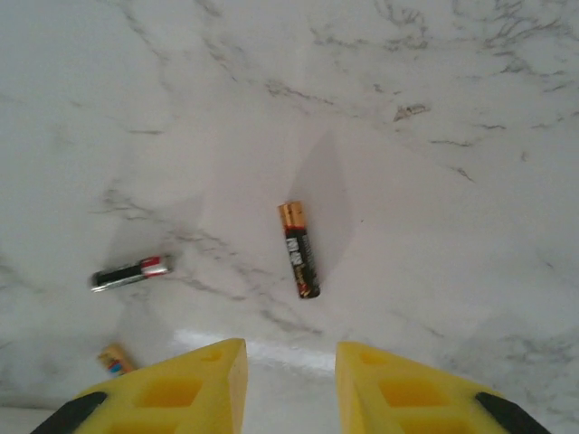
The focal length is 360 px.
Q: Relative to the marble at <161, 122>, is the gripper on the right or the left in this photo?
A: Right.
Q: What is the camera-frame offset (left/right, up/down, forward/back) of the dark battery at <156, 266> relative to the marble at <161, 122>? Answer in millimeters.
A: Left 2 mm, down 67 mm, back 1 mm.
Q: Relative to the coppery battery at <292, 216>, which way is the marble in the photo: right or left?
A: Left.
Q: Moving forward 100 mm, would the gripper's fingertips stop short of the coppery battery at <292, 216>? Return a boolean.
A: False
